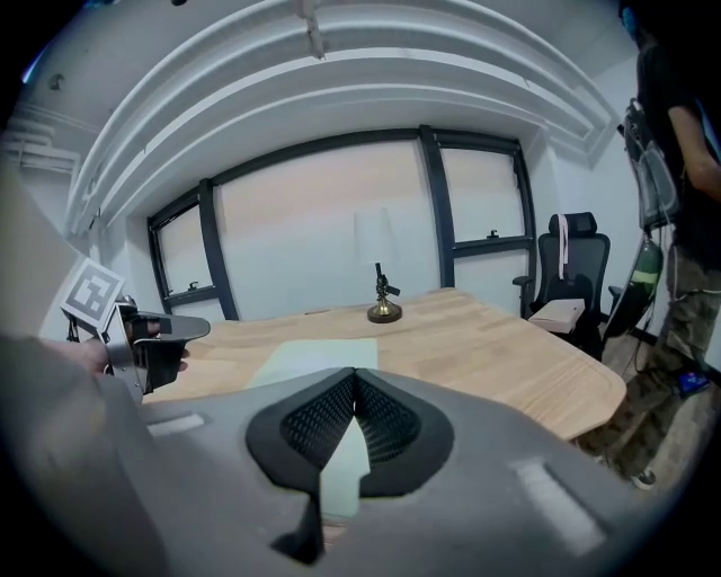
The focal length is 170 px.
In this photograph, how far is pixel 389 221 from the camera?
1.716 ft

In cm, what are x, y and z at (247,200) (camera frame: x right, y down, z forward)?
(-83.1, -64.6, 106.5)

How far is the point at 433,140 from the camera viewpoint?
0.906 metres

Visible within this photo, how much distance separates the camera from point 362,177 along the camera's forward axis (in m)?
1.038

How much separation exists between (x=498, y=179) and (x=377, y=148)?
3.225ft

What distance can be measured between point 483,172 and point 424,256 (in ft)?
2.753

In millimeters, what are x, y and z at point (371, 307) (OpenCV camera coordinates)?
(55, 91, 747)

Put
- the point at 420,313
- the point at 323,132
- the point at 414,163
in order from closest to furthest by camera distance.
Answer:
1. the point at 420,313
2. the point at 323,132
3. the point at 414,163

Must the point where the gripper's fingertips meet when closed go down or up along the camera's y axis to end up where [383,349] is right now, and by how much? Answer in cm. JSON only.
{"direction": "down", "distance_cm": 11.3}

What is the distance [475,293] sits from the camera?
3.872 ft

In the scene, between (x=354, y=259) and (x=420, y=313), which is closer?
(x=420, y=313)

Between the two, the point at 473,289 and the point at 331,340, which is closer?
the point at 331,340

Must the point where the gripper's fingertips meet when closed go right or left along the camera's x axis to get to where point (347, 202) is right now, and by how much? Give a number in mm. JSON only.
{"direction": "left", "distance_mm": 68}

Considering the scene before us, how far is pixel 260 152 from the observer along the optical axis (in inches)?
36.18

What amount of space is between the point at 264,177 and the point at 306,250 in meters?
0.651

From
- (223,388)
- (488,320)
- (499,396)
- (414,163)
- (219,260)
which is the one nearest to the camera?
(499,396)

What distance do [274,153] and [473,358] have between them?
1.536m

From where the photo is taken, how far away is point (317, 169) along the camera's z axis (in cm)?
102.6

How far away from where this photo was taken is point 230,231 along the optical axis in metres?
1.112

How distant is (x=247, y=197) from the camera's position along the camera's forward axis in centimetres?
106.1

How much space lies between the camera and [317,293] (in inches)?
47.43

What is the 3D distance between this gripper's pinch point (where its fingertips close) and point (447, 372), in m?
0.300

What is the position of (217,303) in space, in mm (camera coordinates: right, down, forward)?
(-1195, 146, 1210)

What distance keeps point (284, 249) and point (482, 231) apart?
1.469 meters

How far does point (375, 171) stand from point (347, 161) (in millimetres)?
206

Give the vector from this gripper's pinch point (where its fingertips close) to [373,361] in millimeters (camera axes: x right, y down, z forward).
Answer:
(35, 89, 203)
